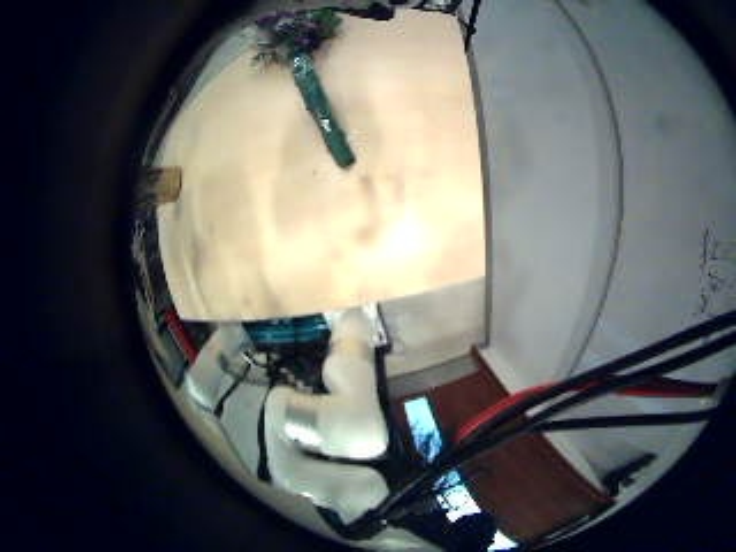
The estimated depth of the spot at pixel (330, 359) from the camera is 0.22 metres.
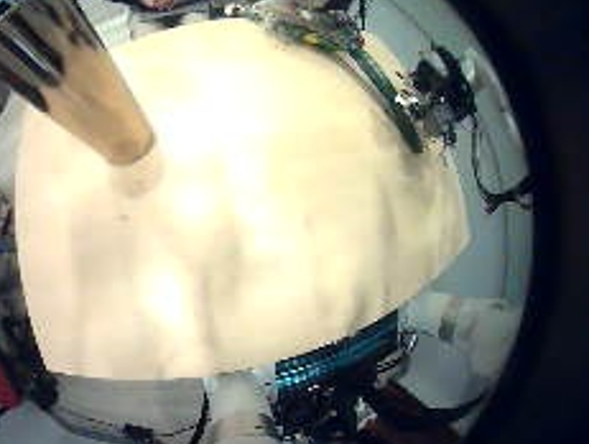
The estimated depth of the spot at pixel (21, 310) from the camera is 0.25 metres.
